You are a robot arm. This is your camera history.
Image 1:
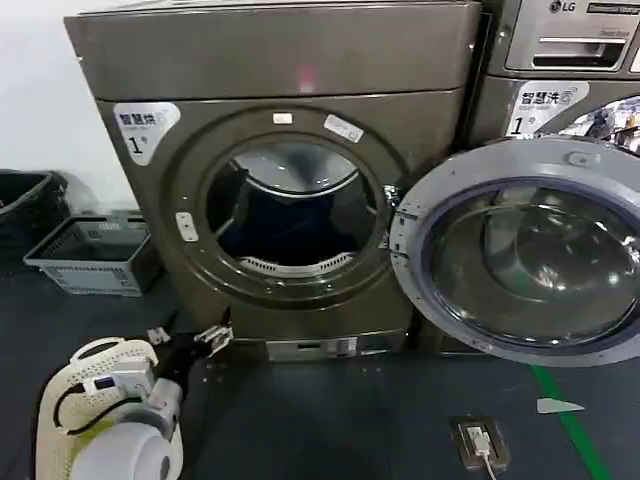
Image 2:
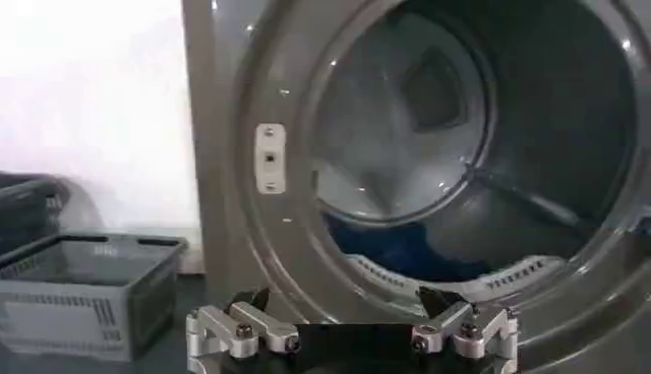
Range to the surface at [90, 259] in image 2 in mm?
653 millimeters.
